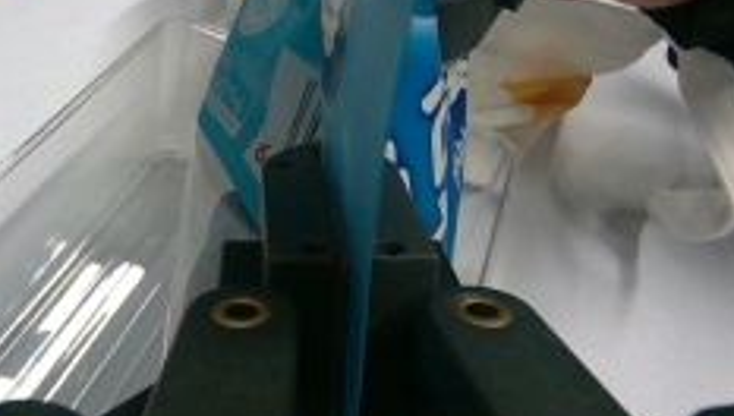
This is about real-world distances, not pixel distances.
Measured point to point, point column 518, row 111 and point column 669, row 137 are 149 mm apart.
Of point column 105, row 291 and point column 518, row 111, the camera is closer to point column 105, row 291.
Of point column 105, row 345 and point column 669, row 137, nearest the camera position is point column 105, row 345.
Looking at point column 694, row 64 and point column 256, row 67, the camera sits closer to point column 256, row 67.
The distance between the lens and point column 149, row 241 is 296 mm.
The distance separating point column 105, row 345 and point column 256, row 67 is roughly 169 mm.
